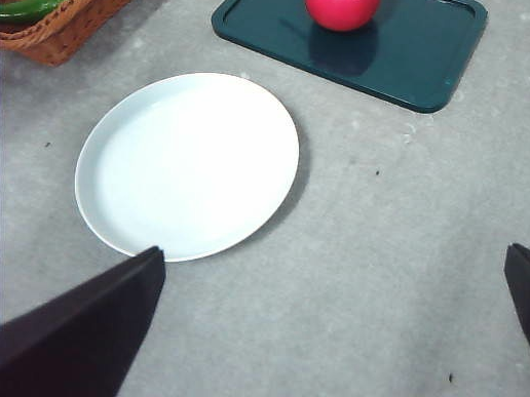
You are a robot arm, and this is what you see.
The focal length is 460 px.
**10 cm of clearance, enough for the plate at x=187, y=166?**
no

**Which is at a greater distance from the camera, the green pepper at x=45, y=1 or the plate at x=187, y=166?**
the green pepper

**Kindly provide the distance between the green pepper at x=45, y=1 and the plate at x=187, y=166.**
23.8 cm

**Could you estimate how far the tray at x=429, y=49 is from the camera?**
47.4 cm

